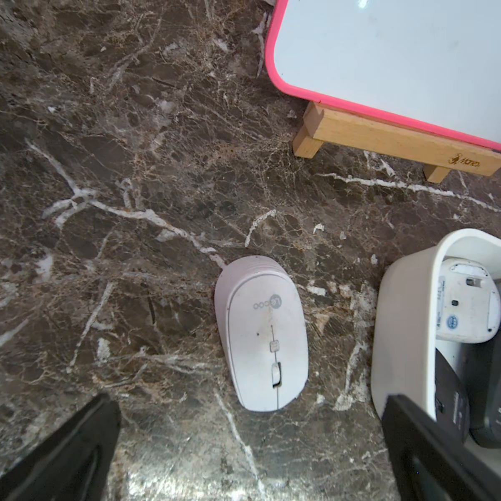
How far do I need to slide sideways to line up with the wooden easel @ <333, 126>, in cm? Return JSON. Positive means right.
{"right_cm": 5.8}
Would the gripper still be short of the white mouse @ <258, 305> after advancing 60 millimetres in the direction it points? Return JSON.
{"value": true}
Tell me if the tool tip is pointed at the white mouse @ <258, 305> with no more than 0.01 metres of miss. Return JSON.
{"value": false}
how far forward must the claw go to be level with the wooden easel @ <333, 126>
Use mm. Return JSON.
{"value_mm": 149}
